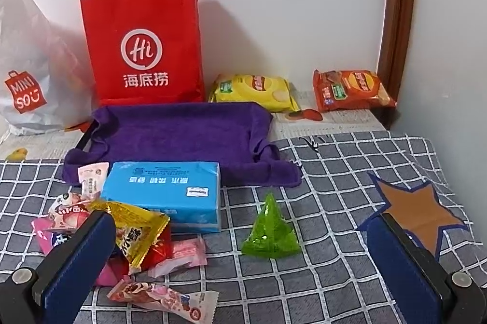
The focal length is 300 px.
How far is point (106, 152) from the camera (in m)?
0.50
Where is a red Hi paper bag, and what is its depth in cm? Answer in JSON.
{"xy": [143, 36], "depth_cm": 52.0}
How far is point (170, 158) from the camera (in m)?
0.49
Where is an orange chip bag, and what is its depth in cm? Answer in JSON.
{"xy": [338, 88], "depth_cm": 65.1}
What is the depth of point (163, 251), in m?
0.31
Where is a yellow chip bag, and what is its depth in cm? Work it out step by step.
Location: (271, 93)
Edge pixels: (212, 89), (291, 95)
Apparent size = √((291 - 212)² + (95 - 89)²) = 79 px
Physical size ≈ 17.1 cm
Depth = focal length × physical size / apparent size = 300 × 17.1 / 79 = 64.9 cm
